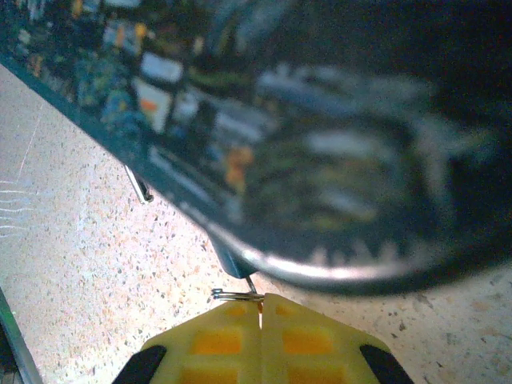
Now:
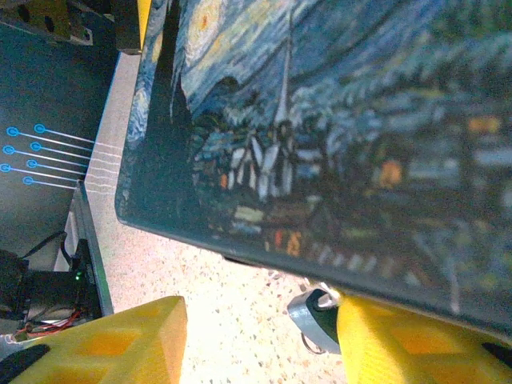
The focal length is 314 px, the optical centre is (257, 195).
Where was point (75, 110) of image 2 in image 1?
out of view
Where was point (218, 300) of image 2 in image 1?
[119, 260]
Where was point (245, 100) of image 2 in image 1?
out of view
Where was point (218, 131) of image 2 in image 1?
out of view
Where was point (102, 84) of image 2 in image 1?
out of view
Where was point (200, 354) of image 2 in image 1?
[112, 324]
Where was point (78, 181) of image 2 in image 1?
out of view
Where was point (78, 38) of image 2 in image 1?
out of view
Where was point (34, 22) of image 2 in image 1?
out of view
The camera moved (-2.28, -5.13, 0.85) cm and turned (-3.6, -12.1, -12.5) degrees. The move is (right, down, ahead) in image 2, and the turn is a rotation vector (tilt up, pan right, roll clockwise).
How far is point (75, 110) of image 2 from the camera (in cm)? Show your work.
Match in image 1: out of view, so can't triangulate
Depth ≈ 61.9 cm
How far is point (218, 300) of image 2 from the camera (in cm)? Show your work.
Match in image 1: (119, 260)
Lens distortion: small
Corrected for the turn = (119, 260) rotated by (3.6, 12.1, 12.5) degrees = (185, 214)
Disparity in y = 214 - 300 = -86 px
Pixels from centre = 214 - 195 = 19 px
Depth = (focal length · move down - pixels from centre · move ahead) / disparity = (314 · (-5.13) - 19 · 0.85) / (-86) = (-1610.82 - 16.15) / (-86) = -1626.97 / (-86) = 18.9 cm
